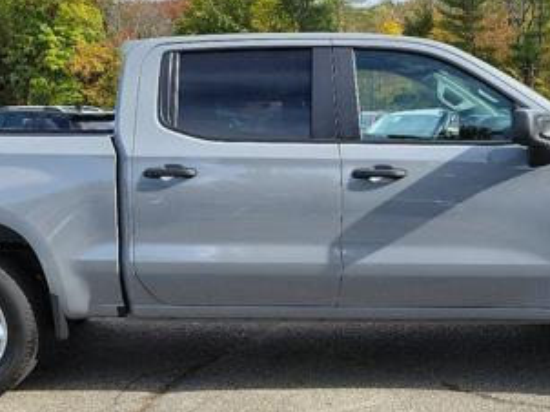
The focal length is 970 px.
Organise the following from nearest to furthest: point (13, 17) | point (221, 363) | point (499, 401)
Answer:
1. point (499, 401)
2. point (221, 363)
3. point (13, 17)

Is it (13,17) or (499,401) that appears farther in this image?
(13,17)

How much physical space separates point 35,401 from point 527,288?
2759 mm

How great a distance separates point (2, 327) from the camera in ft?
17.4

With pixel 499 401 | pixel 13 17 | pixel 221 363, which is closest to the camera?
pixel 499 401

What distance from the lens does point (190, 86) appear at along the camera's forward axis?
5.38 m

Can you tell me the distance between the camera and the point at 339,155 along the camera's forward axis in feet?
16.9

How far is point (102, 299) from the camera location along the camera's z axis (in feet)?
17.4

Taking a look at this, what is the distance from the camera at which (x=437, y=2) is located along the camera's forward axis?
69.3 metres

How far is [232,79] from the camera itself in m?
5.37

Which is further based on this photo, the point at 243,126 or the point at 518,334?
the point at 518,334

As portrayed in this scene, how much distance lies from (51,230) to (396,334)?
265 cm

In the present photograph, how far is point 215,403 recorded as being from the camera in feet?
17.0

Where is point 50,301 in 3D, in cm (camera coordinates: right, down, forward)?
(-126, 54, 546)

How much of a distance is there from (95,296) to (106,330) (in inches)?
73.1

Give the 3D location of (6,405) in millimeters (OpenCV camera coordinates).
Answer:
(-1476, 1096, 5318)

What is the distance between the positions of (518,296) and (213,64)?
6.83ft

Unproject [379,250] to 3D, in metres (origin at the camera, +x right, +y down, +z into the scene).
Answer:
(0.56, 0.24, 5.14)

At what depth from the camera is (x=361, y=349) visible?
20.8 ft

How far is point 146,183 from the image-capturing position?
5177 millimetres

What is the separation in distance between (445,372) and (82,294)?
2.17 m

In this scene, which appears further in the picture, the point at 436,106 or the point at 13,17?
the point at 13,17

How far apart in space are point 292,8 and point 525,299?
212 feet
